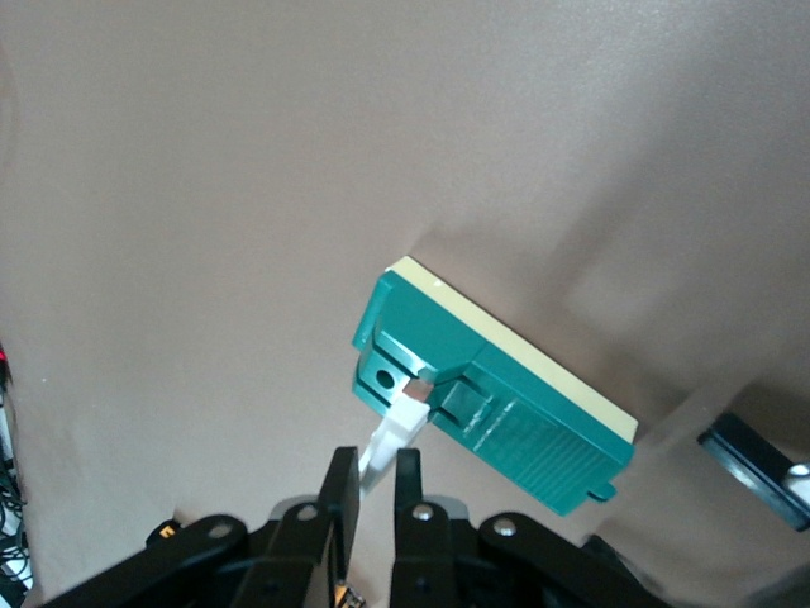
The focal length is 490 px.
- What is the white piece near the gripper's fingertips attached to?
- The teal plastic object
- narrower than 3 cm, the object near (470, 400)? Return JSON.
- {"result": true}
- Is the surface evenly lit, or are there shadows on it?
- There are shadows
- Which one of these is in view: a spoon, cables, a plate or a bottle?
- Cables
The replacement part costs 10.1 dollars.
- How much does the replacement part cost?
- 10.1 dollars
